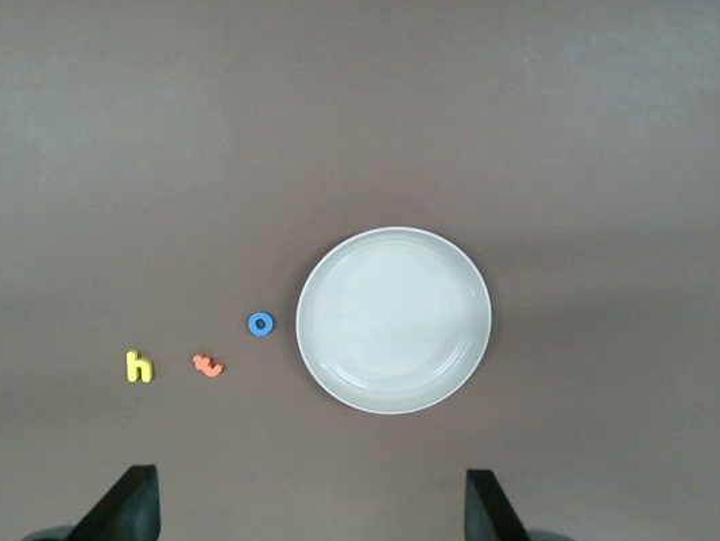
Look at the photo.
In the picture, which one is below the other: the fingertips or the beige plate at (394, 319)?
the fingertips
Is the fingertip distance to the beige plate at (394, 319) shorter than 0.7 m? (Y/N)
Y
